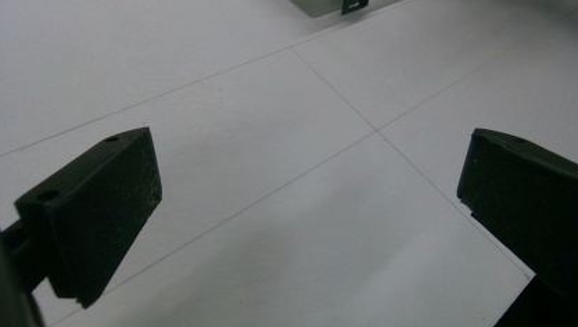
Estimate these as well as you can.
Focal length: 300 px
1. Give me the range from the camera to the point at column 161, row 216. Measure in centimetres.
14.5 centimetres
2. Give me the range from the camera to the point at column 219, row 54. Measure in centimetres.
21.2 centimetres
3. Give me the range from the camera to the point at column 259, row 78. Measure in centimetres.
20.3 centimetres
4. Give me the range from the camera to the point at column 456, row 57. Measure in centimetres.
23.8 centimetres
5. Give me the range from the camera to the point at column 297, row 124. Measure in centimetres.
18.5 centimetres
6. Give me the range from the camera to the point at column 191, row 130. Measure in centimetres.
17.4 centimetres
